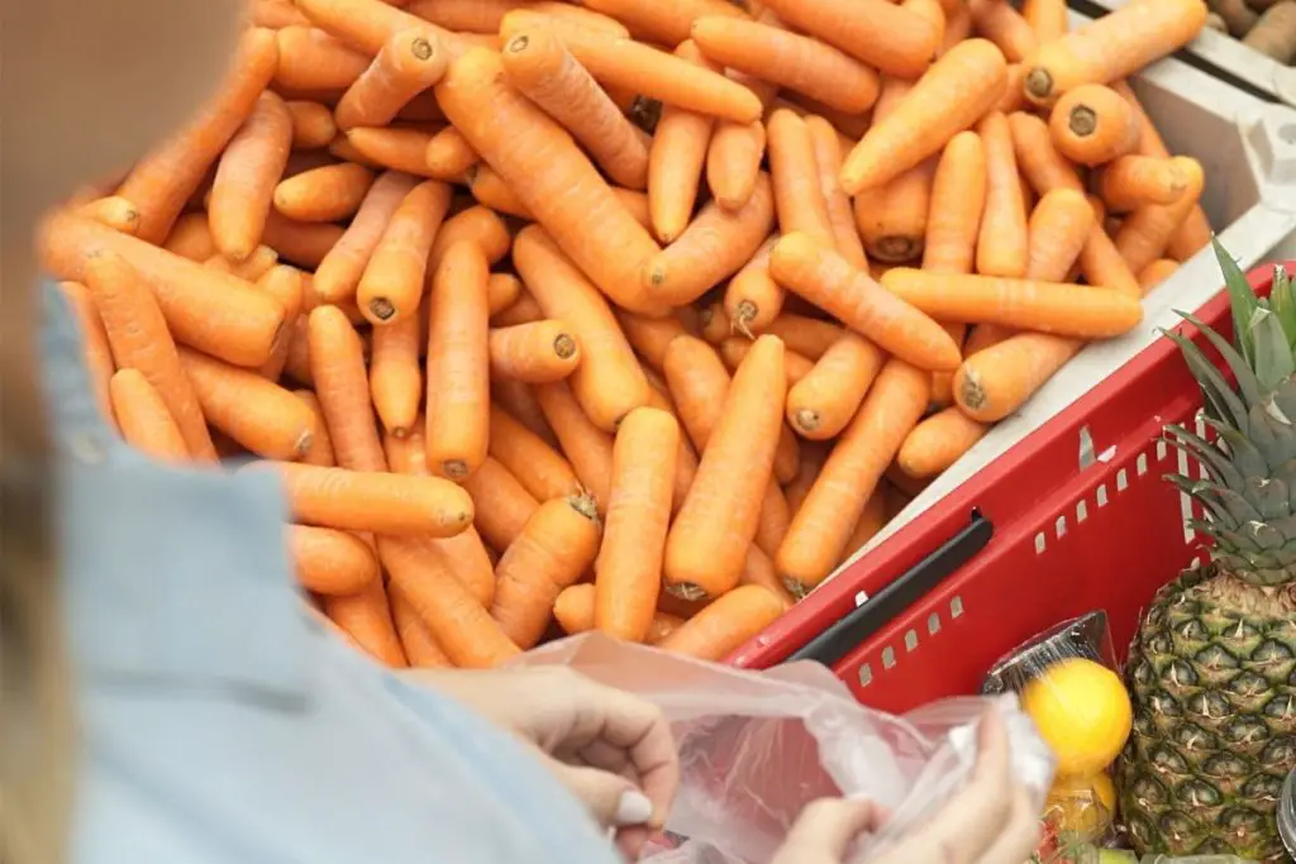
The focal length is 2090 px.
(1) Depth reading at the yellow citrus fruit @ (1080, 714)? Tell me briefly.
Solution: Approximately 1145 mm.
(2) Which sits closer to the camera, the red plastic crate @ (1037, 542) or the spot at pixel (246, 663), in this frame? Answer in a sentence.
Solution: That would be the spot at pixel (246, 663).
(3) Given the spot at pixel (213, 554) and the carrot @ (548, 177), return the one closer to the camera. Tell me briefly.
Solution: The spot at pixel (213, 554), I think.
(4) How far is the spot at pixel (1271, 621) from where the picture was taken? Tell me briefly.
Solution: 1119 mm or so.
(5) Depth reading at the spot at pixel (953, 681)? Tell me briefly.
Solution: Estimated at 1148 mm.
